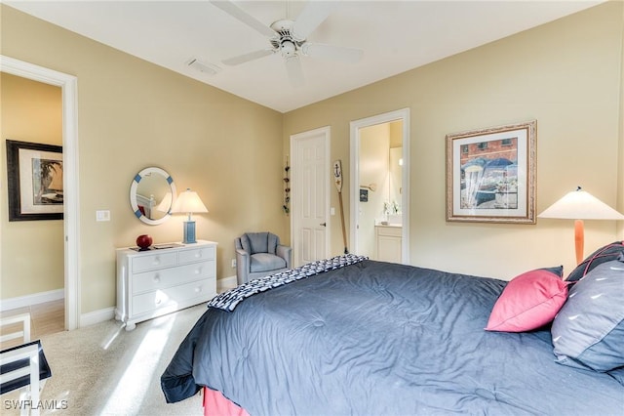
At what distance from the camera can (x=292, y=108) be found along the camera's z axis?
4.72m

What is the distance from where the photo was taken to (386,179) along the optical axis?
5.00 metres

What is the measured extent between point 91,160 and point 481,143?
3983 millimetres

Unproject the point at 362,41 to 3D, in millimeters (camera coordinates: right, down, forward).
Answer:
(505, -1671, 2801)

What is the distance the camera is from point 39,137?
343 cm

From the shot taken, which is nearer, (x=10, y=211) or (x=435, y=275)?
(x=435, y=275)

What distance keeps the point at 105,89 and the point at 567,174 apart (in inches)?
178

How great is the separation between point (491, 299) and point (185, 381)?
1.82m

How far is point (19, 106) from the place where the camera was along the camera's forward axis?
329 centimetres

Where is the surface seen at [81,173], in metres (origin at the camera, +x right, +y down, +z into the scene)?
(-2.28, -0.34, 2.76)

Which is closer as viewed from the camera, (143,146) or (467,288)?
(467,288)

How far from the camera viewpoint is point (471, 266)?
2963 mm

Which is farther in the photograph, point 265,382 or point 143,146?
point 143,146

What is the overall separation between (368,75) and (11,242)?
4.70 metres

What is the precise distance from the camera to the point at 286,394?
1106 millimetres

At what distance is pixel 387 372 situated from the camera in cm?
92

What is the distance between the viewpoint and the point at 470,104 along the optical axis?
2.96 meters

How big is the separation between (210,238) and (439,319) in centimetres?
326

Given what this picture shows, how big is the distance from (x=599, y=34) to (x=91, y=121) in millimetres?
4671

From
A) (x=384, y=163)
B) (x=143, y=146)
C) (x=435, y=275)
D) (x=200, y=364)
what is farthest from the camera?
(x=384, y=163)

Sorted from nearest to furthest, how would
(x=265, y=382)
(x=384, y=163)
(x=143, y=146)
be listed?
(x=265, y=382), (x=143, y=146), (x=384, y=163)

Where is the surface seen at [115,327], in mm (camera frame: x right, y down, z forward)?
(-1946, 1183, 2760)

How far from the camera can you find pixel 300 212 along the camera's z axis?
4734 mm
